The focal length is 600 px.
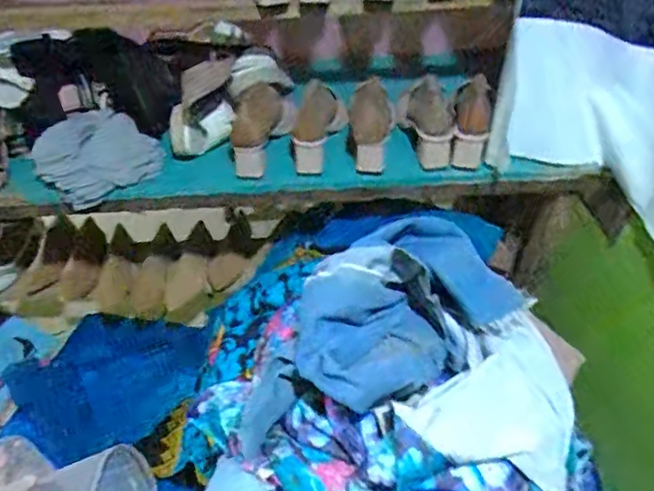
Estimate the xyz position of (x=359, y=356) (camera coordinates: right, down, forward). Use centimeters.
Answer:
(3.3, 11.2, 60.8)

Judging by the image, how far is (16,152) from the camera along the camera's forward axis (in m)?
1.009

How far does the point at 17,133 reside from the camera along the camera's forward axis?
3.439 ft

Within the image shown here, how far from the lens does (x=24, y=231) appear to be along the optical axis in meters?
1.351

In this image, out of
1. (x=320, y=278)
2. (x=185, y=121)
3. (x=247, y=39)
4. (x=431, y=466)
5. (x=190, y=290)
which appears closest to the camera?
(x=431, y=466)

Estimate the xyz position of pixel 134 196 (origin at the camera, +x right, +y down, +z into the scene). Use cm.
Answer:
(-32.3, -8.1, 99.4)

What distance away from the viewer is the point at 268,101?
1.051 m

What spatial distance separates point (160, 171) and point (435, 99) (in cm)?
46.2

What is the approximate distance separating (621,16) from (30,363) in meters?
1.393

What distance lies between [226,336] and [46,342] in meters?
0.750

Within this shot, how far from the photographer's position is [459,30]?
119.4cm

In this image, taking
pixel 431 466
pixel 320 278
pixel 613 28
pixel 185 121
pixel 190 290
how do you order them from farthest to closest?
pixel 190 290 → pixel 185 121 → pixel 613 28 → pixel 320 278 → pixel 431 466

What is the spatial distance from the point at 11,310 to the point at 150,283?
1.312ft

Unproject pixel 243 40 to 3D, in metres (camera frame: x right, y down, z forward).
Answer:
(-0.150, -0.366, 1.075)

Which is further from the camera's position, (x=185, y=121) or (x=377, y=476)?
(x=185, y=121)

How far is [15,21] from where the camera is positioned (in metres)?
0.960

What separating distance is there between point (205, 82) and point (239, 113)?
8.9 centimetres

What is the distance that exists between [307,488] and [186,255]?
2.835 ft

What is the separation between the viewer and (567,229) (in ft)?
3.651

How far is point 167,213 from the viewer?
4.392 feet

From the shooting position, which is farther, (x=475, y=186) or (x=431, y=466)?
(x=475, y=186)

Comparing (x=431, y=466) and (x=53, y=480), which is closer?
(x=431, y=466)

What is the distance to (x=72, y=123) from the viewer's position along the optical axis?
1016 millimetres
